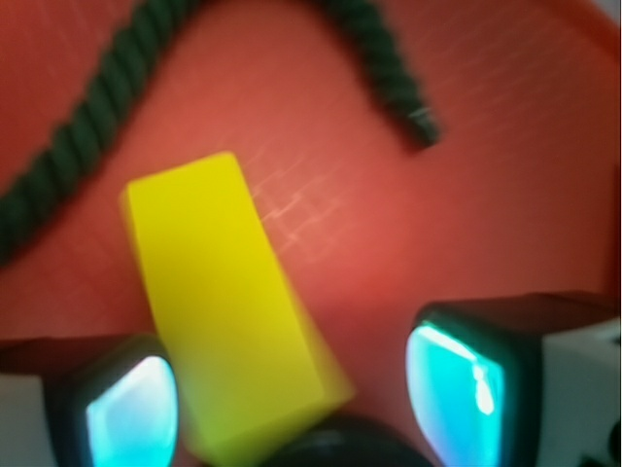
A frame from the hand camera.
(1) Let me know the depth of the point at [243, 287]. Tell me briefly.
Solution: From the lens, the point at [243, 287] is about 7.2 cm away.
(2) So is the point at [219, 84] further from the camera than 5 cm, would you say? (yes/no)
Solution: yes
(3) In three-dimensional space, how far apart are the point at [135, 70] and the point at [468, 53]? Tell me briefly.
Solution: Between the point at [135, 70] and the point at [468, 53], the distance is 11.5 cm.
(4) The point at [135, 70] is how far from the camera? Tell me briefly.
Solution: Relative to the camera, the point at [135, 70] sits at a depth of 8.3 cm.
